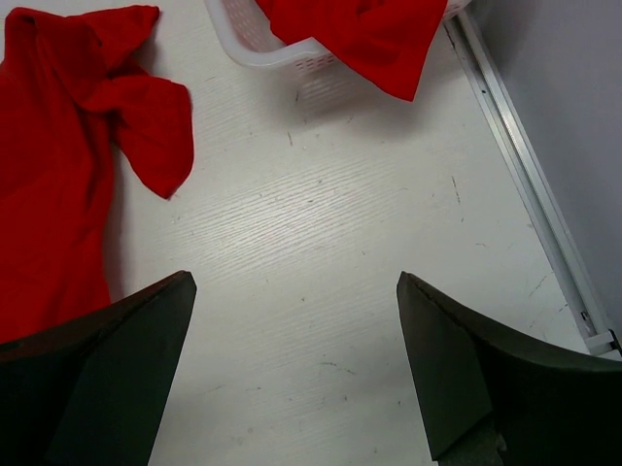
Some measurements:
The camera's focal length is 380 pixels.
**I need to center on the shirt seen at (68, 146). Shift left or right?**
Left

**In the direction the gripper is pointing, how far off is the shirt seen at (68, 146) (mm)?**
About 243 millimeters

